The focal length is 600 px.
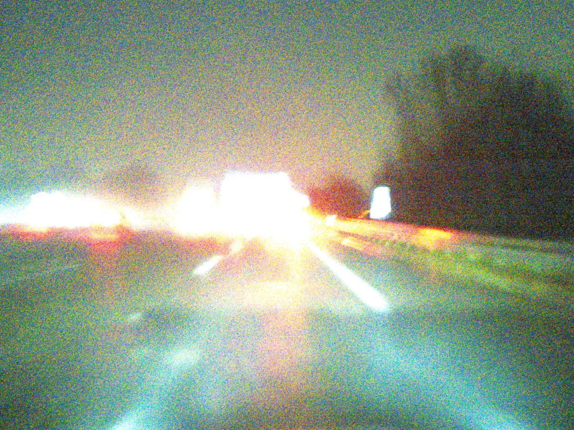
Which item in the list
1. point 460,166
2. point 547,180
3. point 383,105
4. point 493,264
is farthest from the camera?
point 383,105

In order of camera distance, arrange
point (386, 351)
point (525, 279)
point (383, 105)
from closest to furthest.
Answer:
point (386, 351) → point (525, 279) → point (383, 105)

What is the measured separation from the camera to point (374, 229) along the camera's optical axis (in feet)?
128

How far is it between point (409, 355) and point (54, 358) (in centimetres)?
388

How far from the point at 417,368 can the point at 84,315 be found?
5.21 metres

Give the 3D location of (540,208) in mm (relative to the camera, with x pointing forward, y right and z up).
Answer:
(21516, 9181, 220)

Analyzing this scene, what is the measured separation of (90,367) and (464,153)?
1033 inches

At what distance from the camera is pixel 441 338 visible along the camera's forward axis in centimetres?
758

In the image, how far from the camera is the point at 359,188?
3928 cm

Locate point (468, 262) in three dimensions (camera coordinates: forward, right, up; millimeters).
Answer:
(16787, 5107, -1294)

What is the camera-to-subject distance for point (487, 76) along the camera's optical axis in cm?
2372

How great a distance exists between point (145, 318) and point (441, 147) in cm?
2374

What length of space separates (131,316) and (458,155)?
23624 mm

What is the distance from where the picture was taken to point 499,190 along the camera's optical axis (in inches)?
952

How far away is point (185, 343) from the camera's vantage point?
7.18 metres

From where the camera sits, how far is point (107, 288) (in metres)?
12.0

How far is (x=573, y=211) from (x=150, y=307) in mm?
15909

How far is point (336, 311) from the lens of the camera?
952 centimetres

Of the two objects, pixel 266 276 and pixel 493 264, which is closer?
pixel 266 276

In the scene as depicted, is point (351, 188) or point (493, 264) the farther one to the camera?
point (351, 188)

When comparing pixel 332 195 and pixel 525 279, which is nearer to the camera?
pixel 525 279

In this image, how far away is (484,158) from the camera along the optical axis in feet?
80.9

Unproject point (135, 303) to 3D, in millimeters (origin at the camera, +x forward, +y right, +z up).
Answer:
(10085, -2555, -1421)
